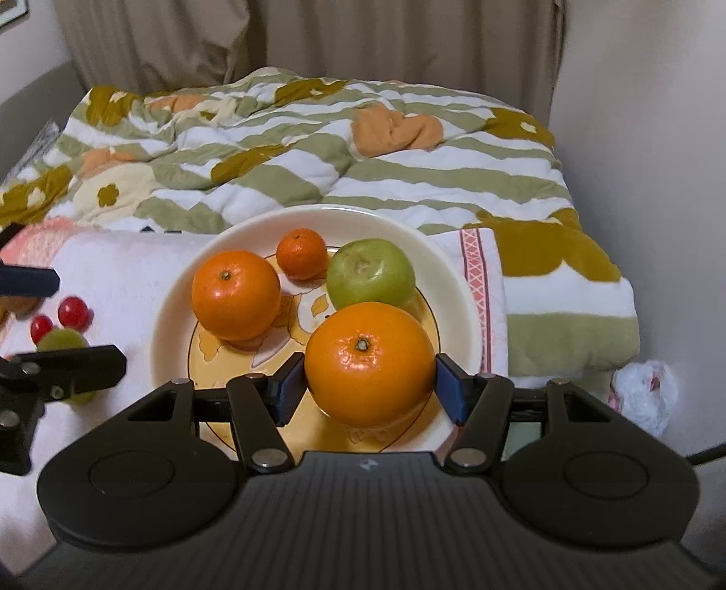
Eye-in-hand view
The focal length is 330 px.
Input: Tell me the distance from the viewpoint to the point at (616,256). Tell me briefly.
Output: Roughly 63.1cm.
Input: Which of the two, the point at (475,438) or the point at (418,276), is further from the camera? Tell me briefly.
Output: The point at (418,276), I'd say.
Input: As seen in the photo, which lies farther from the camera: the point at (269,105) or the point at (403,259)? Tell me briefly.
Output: I think the point at (269,105).
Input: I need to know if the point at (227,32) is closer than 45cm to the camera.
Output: No.
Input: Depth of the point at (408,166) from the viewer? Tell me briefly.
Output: Looks like 68.3cm.
